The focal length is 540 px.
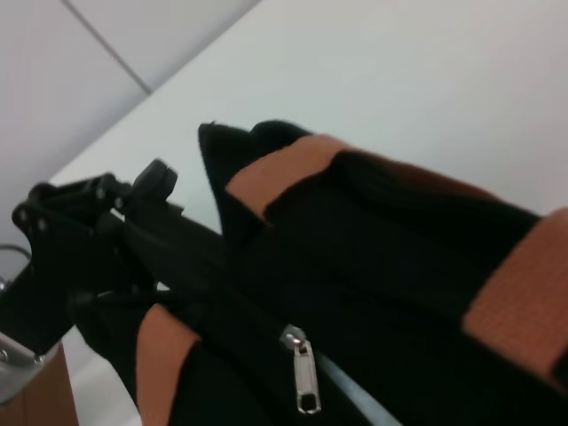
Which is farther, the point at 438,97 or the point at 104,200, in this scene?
the point at 438,97

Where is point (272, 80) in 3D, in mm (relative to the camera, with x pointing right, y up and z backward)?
(-19, 139, -557)

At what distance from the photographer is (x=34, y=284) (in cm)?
26.7

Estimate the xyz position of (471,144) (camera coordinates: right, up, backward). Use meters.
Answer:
(0.133, 0.052, -0.397)

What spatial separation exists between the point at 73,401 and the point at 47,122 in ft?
1.158

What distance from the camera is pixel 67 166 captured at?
66.2 cm

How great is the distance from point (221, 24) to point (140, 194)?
460 millimetres

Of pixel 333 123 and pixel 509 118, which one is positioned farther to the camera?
pixel 333 123

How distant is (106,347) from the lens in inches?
9.33

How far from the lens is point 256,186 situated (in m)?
0.214

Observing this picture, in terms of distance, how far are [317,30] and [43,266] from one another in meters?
0.402

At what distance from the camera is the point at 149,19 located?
624 mm

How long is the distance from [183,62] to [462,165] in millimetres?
411

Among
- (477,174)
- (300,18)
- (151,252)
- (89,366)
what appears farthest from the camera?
(300,18)

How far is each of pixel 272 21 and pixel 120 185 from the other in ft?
1.368

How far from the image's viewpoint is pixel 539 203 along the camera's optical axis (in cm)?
34.7

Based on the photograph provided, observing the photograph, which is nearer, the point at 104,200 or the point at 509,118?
the point at 104,200

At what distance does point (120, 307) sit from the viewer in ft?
0.758

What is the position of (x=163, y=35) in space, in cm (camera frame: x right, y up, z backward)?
(-15.0, 21.2, -64.2)

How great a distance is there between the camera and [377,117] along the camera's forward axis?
0.457 metres

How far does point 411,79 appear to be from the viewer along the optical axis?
18.23 inches

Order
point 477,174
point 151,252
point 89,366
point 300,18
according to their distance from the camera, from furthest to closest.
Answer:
point 300,18 > point 89,366 > point 477,174 > point 151,252

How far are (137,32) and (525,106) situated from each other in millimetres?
440
